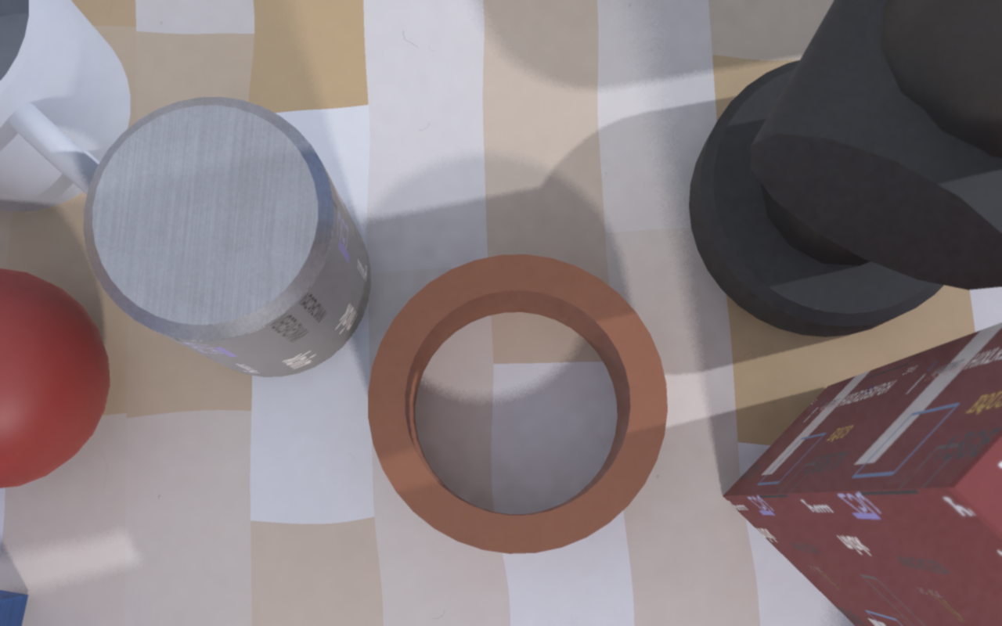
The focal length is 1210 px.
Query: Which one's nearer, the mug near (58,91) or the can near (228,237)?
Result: The can
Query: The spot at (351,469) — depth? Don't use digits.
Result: Forty-five centimetres
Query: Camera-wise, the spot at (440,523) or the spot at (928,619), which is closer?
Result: The spot at (928,619)
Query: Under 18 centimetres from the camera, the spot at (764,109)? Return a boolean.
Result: False
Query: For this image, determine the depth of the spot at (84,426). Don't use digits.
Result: Forty-one centimetres
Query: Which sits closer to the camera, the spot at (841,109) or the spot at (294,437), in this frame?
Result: The spot at (841,109)
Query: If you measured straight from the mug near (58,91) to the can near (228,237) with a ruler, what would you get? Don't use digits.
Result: Ten centimetres
